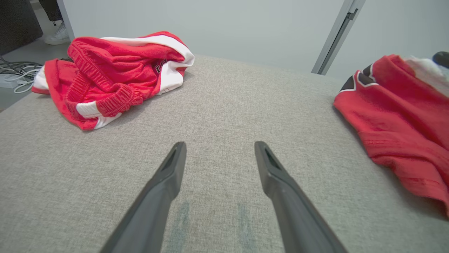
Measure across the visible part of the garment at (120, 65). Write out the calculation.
Real size ≈ 17.3 cm
Endpoints: (53, 101), (176, 36)
Size in the image = √((176 - 53)² + (101 - 36)²) = 139 px
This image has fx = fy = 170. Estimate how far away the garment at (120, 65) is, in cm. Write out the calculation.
Distance from the camera = focal length × real size / size in the image = 170 × 17.3 / 139 = 21.2 cm
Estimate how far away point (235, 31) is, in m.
0.62
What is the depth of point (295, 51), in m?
0.66
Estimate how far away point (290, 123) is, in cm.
22.9
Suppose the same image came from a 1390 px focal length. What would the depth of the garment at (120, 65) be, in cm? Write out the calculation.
Distance from the camera = focal length × real size / size in the image = 1390 × 17.3 / 139 = 173.0 cm
